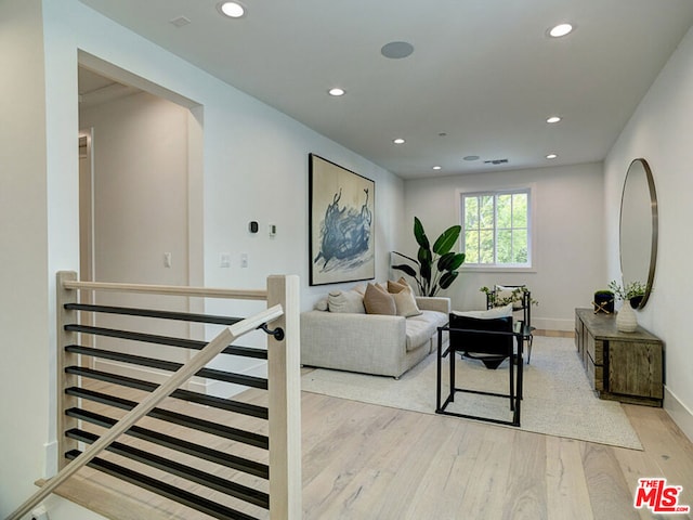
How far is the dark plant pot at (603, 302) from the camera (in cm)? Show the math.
Opposite edges: (603, 290), (603, 313)
True size ≈ 26.2 cm
Apparent size = 313 - 290 = 23 px
Focal length ≈ 410 px
Depth = focal length · true size / apparent size = 410 · 26.2 / 23 = 467.0 cm
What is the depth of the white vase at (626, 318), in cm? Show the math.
Opposite edges: (626, 300), (626, 332)
True size ≈ 27.0 cm
Apparent size = 332 - 300 = 32 px
Depth = focal length · true size / apparent size = 410 · 27.0 / 32 = 345.9 cm
